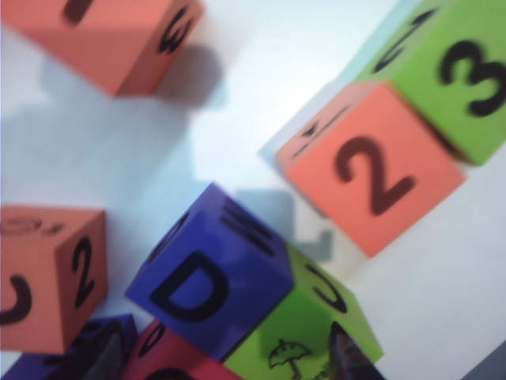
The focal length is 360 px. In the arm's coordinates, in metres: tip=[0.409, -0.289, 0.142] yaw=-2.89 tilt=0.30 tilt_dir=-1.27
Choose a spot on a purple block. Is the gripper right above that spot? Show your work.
Purple block: at (217, 273)
Where the gripper would land: (238, 259)
Gap right in the image: about -0.009 m
Gap up in the image: about -0.006 m
Image right, in the arm's axes = (cos(yaw), sin(yaw)) = (cos(-2.89), sin(-2.89)) = (-0.969, -0.249)
Image up, in the arm's axes = (-sin(yaw), cos(yaw)) = (0.249, -0.969)
Move = gap right * image right + gap up * image up = -0.009 * (-0.969, -0.249) + (-0.006) * (0.249, -0.969) = (0.007, 0.008) m
Target = tip + move = (0.409, -0.289) + (0.007, 0.008) = (0.416, -0.281) m
Distance to move = sqrt(0.007^2 + 0.008^2) = 0.011 m
Lined up (within 0.02 m)? 0.011 < 0.02, so yes
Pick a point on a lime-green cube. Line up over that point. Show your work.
Lime-green cube: at (443, 59)
Where the gripper would land: (238, 259)
Gap right in the image: about 0.071 m
Gap up in the image: about 0.078 m
Image right, in the arm's axes = (cos(yaw), sin(yaw)) = (cos(-2.89), sin(-2.89)) = (-0.969, -0.249)
Image up, in the arm's axes = (-sin(yaw), cos(yaw)) = (0.249, -0.969)
Move = gap right * image right + gap up * image up = 0.071 * (-0.969, -0.249) + 0.078 * (0.249, -0.969) = (-0.049, -0.093) m
Target = tip + move = (0.409, -0.289) + (-0.049, -0.093) = (0.360, -0.382) m
Distance to move = sqrt((-0.049)^2 + (-0.093)^2) = 0.105 m
Lined up before the move (within 0.02 m)? 0.105 >= 0.02, so no
